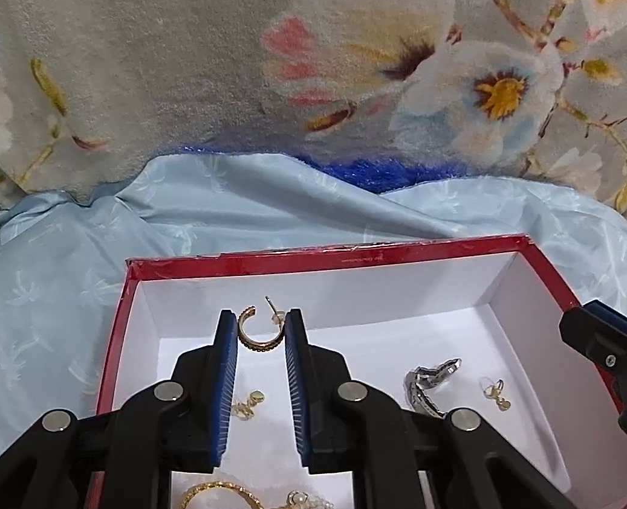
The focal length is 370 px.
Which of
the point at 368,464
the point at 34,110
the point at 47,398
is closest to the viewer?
the point at 368,464

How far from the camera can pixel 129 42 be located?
26.0 centimetres

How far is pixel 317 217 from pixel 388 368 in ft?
0.503

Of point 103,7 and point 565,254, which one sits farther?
point 565,254

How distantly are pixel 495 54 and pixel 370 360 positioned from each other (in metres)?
0.319

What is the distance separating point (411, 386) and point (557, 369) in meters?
0.130

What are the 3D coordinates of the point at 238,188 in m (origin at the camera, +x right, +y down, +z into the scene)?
(-0.072, -0.063, 0.349)

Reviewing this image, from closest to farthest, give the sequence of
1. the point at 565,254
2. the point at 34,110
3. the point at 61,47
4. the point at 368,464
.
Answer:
the point at 368,464 < the point at 61,47 < the point at 34,110 < the point at 565,254

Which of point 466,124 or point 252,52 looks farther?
point 466,124

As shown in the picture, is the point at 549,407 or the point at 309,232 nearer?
the point at 549,407

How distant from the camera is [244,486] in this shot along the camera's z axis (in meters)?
0.207

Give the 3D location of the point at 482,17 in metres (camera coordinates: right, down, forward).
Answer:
(0.172, -0.217, 0.276)

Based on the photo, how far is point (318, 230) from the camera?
35.7 cm

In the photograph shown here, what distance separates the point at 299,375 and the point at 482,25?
0.357 metres

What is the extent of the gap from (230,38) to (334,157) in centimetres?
17.7

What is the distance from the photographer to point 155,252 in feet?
1.084

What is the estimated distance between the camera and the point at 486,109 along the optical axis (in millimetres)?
363

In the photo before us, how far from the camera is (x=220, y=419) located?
0.073m

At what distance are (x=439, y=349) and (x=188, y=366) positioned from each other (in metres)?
0.266

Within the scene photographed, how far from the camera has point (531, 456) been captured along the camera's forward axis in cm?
23.1

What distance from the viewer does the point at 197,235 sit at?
14.01 inches

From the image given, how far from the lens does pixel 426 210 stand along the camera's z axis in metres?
0.378

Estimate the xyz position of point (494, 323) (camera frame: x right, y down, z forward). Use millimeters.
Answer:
(179, 70, 332)
